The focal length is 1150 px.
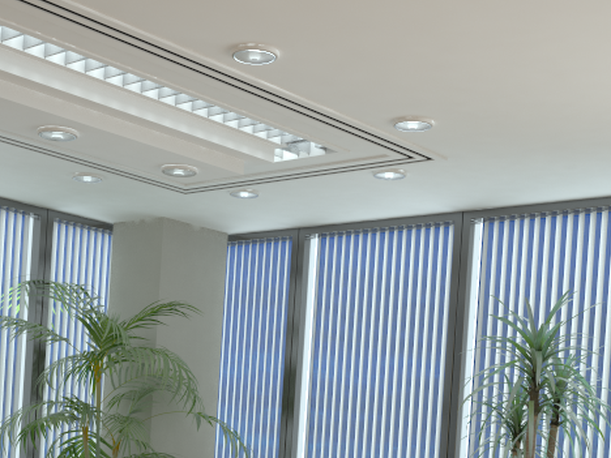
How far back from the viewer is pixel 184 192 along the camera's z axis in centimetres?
848

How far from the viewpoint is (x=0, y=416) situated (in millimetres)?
8929

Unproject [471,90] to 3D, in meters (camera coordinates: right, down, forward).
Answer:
(0.80, -0.65, 5.98)

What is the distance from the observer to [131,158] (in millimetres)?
6819

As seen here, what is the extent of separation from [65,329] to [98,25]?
189 inches

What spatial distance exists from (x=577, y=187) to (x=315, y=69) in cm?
280

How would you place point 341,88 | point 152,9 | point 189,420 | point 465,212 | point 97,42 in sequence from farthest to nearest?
1. point 189,420
2. point 465,212
3. point 341,88
4. point 97,42
5. point 152,9

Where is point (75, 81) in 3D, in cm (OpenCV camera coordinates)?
(-116, -73, 593)

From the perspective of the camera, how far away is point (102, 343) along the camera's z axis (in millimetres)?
8706

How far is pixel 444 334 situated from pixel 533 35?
392 centimetres

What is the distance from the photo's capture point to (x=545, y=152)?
7.07 metres

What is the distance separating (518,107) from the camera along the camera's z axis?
6.23 m

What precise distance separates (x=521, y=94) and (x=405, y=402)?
3.54 m

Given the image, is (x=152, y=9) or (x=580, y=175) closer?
(x=152, y=9)

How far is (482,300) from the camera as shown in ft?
28.4

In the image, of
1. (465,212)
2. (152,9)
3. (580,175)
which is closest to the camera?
(152,9)

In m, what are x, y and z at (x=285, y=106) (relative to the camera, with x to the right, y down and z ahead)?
(-0.11, -0.63, 6.32)

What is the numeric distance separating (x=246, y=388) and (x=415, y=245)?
6.50 ft

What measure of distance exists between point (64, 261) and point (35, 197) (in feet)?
2.83

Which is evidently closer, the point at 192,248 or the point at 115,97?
the point at 115,97

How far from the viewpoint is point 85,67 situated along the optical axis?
19.4 ft

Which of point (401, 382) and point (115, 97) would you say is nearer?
point (115, 97)

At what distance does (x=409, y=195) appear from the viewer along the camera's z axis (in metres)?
8.33
